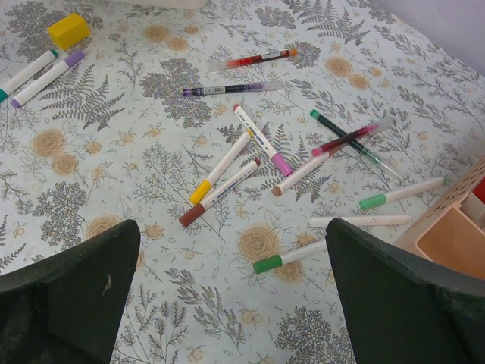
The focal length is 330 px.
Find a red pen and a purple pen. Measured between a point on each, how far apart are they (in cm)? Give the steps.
Red pen: at (377, 127), depth ≈ 44.5 cm
Purple pen: at (261, 86), depth ≈ 46.9 cm
Difference in the image plane ≈ 16.8 cm
Depth difference = 46.9 − 44.5 = 2.4 cm
Distance = √(difference in the image plane² + depth difference²) = √(16.8² + 2.4²) = 17.0 cm
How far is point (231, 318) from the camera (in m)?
0.333
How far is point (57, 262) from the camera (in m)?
0.094
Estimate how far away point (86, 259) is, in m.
0.098
